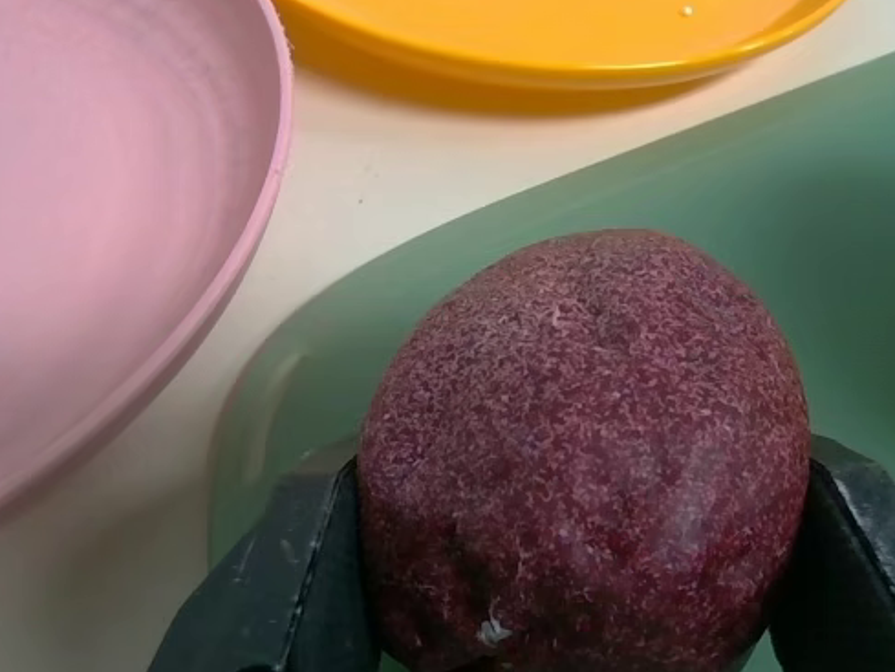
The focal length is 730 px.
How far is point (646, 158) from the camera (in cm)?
17.0
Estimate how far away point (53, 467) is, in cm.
10.2
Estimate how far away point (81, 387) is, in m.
0.12
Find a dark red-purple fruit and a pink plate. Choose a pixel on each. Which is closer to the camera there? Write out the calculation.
Dark red-purple fruit: at (582, 460), depth: about 6.9 cm
Pink plate: at (103, 85), depth: about 16.1 cm
Comparison: 6.9 < 16.1
Answer: dark red-purple fruit
